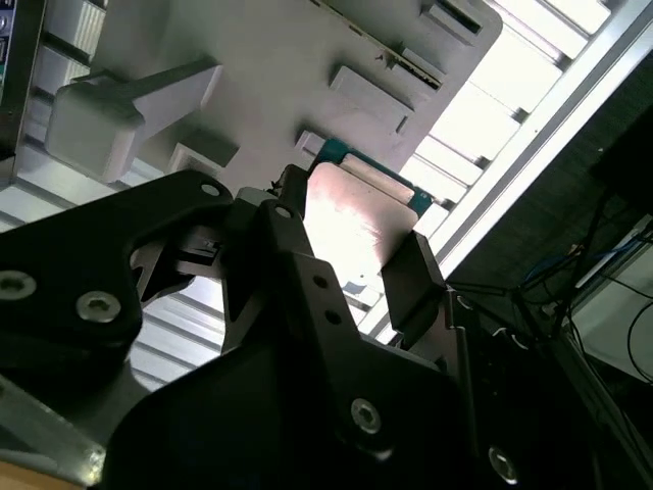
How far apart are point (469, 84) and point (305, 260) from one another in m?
0.231

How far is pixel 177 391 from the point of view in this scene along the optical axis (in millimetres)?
62

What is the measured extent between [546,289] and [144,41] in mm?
1292

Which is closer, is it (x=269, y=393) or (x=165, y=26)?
(x=269, y=393)

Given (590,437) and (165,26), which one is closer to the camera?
(590,437)

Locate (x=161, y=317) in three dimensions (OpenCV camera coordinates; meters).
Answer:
(-0.156, 0.073, 0.385)

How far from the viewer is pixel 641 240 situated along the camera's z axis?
95.7 centimetres

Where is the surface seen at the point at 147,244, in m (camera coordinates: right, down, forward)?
(-0.038, 0.001, 0.087)

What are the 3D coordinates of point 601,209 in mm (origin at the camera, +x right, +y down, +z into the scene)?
(790, -91, 1143)

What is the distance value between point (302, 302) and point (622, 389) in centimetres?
184.9

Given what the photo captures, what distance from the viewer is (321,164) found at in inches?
5.47

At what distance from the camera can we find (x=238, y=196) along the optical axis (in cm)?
12.1

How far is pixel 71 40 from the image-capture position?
267mm

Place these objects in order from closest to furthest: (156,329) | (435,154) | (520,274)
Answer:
(435,154)
(156,329)
(520,274)

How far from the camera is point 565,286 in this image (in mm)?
1207

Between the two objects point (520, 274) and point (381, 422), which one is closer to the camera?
point (381, 422)

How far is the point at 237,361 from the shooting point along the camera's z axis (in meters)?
0.072

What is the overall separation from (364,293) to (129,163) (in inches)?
9.48

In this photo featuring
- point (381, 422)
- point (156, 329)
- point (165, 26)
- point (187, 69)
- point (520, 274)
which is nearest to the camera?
point (381, 422)

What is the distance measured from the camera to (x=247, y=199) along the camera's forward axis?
121 millimetres

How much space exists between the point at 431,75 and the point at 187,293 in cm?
27.2

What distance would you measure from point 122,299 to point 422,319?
8.9 cm

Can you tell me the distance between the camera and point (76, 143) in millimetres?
151
